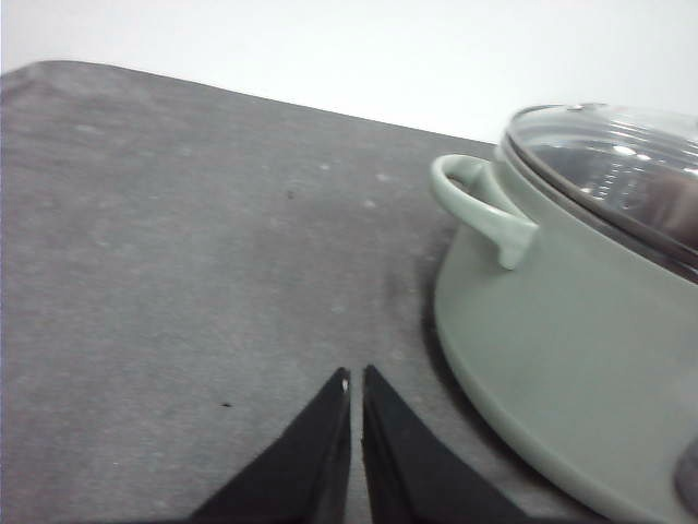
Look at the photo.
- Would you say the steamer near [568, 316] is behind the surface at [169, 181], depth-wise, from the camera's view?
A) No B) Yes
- A
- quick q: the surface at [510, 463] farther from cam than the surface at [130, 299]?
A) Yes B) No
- B
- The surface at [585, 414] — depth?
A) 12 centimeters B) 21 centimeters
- B
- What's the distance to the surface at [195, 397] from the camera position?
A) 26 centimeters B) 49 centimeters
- A
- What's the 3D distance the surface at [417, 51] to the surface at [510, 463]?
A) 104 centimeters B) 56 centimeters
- B
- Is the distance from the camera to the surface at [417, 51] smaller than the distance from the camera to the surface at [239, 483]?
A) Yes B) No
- B
